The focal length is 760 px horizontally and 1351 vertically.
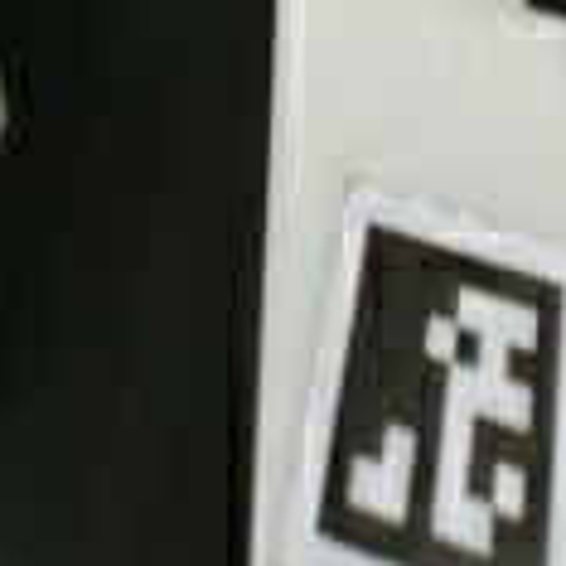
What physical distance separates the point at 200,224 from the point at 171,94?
0.078 feet

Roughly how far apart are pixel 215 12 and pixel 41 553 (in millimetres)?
85

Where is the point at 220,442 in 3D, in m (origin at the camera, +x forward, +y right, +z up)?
(0.161, -0.013, -0.019)

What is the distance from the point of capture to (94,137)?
0.189 m

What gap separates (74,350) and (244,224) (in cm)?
3.9

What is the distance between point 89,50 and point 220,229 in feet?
0.153

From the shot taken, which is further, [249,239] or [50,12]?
[50,12]

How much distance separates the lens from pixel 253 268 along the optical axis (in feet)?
0.569

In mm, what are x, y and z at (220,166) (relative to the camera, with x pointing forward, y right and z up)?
(183, -15, 15)

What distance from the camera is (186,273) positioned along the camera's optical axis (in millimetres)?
175

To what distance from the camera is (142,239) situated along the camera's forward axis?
17.9 cm

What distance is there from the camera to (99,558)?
15.7 centimetres

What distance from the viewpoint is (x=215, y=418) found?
16.3 centimetres

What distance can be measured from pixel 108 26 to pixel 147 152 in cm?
2.6

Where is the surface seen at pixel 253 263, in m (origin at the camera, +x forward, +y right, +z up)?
(0.174, -0.006, 0.002)

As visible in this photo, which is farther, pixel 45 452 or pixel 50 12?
pixel 50 12

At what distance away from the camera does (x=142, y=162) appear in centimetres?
18.6

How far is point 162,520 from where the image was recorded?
15.8 centimetres

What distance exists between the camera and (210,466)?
0.526 feet
